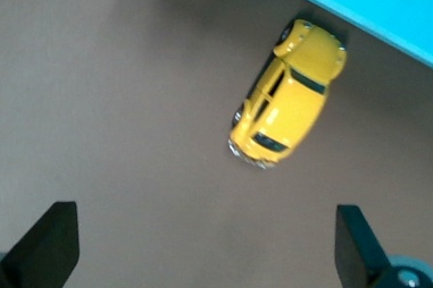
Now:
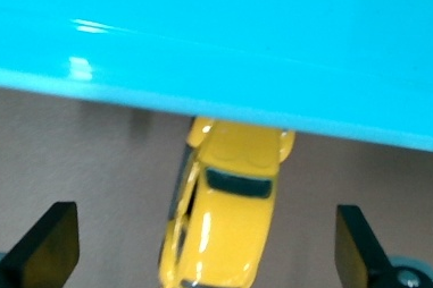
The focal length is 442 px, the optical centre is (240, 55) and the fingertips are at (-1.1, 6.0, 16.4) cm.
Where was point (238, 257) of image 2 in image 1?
[296, 126]
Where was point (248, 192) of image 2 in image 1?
[312, 87]
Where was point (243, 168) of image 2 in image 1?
[311, 73]
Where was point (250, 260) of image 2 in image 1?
[302, 131]
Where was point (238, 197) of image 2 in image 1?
[306, 88]
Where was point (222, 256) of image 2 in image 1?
[286, 122]
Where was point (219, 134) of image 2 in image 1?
[302, 49]
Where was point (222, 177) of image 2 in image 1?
[298, 74]
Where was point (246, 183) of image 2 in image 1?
[311, 82]
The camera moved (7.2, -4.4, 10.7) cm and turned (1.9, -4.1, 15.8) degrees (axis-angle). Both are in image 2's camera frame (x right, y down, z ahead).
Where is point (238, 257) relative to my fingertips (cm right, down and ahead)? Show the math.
In image 1: (296, 126)
Lens distortion: small
With the camera's turn undone = (296, 126) rotated by (-1.9, 4.1, -15.8) degrees = (348, 119)
Disparity in y = 119 - 257 = -138 px
Pixels from centre = 119 - 55 = 64 px
Depth = (focal length * move down - pixels from centre * move ahead) / disparity = (442 * (-4.4) - 64 * 10.7) / (-138) = (-1944.8 - 684.8) / (-138) = -2629.6 / (-138) = 19.1 cm
Right of the camera = (x - centre x) * depth / focal length = (238 - 240) * 19.1 / 442 = -0.1 cm
Down from the camera = (y - centre y) * depth / focal length = (257 - 55) * 19.1 / 442 = 8.7 cm
From the fingertips = (right, down, depth) - fingertips = (-0.1, 8.7, 19.1) - (-1.1, 6.0, 16.4) = (1.0, 2.7, 2.7) cm
Between the fingers? no
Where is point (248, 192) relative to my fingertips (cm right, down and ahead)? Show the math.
In image 1: (312, 87)
Lens distortion: small
With the camera's turn undone = (312, 87) rotated by (-1.9, 4.1, -15.8) degrees = (353, 77)
Disparity in y = 77 - 192 = -115 px
Pixels from centre = 77 - 55 = 22 px
Depth = (focal length * move down - pixels from centre * move ahead) / disparity = (442 * (-4.4) - 22 * 10.7) / (-115) = (-1944.8 - 235.4) / (-115) = -2180.2 / (-115) = 19.0 cm
Right of the camera = (x - centre x) * depth / focal length = (248 - 240) * 19.0 / 442 = 0.3 cm
Down from the camera = (y - centre y) * depth / focal length = (192 - 55) * 19.0 / 442 = 5.9 cm
From the fingertips = (right, down, depth) - fingertips = (0.3, 5.9, 19.0) - (-1.1, 6.0, 16.4) = (1.4, -0.1, 2.6) cm
Between the fingers? no
